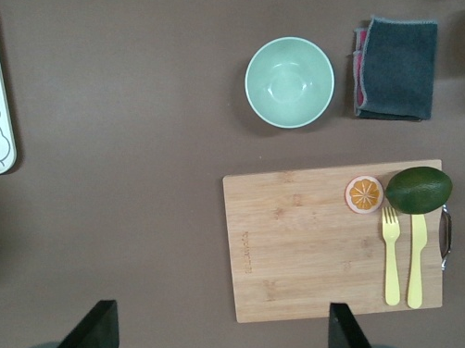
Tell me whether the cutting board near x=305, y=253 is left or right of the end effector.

right

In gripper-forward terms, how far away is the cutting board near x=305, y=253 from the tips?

approximately 38.4 centimeters

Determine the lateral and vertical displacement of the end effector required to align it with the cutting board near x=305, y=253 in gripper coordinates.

right: 9.9 centimeters / down: 9.7 centimeters

